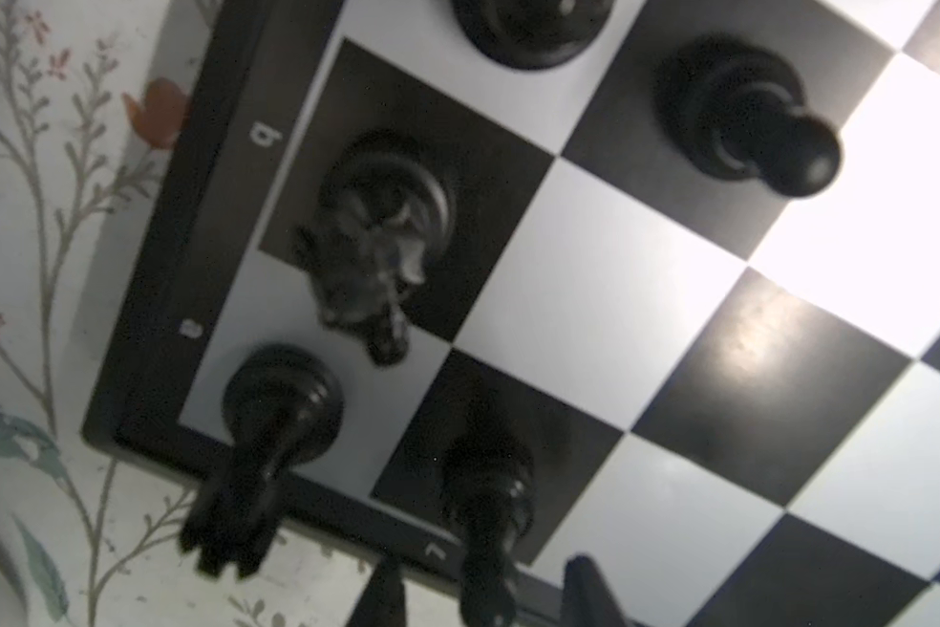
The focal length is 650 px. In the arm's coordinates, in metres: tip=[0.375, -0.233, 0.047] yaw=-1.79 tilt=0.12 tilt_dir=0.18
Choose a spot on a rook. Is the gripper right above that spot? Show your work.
Rook: pixel (273, 420)
Going straight down, the gripper lands at: (475, 601)
Offset right in the picture ≈ -0.028 m
Offset up in the picture ≈ 0.025 m
Picture right, in the arm's axes = (cos(yaw), sin(yaw)) = (cos(-1.79), sin(-1.79)) = (-0.217, -0.976)
Picture up, in the arm's axes = (-sin(yaw), cos(yaw)) = (0.976, -0.217)
Move = offset right · picture right + offset up · picture up = -0.028 · (-0.217, -0.976) + 0.025 · (0.976, -0.217) = (0.030, 0.022) m
Target = tip + move = (0.375, -0.233) + (0.030, 0.022) = (0.405, -0.211) m
Distance to move = √(0.030² + 0.022²) = 0.037 m
Lined up (within 0.02 m)? 0.037 ≥ 0.02, so no
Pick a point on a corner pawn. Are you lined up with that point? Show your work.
Corner pawn: pixel (486, 517)
Going straight down, the gripper lands at: (475, 601)
Offset right in the picture ≈ 0.002 m
Offset up in the picture ≈ 0.007 m
Picture right, in the arm's axes = (cos(yaw), sin(yaw)) = (cos(-1.79), sin(-1.79)) = (-0.217, -0.976)
Picture up, in the arm's axes = (-sin(yaw), cos(yaw)) = (0.976, -0.217)
Move = offset right · picture right + offset up · picture up = 0.002 · (-0.217, -0.976) + 0.007 · (0.976, -0.217) = (0.006, -0.003) m
Target = tip + move = (0.375, -0.233) + (0.006, -0.003) = (0.381, -0.236) m
Distance to move = √(0.006² + (-0.003)²) = 0.007 m
Lined up (within 0.02 m)? 0.007 < 0.02, so yes
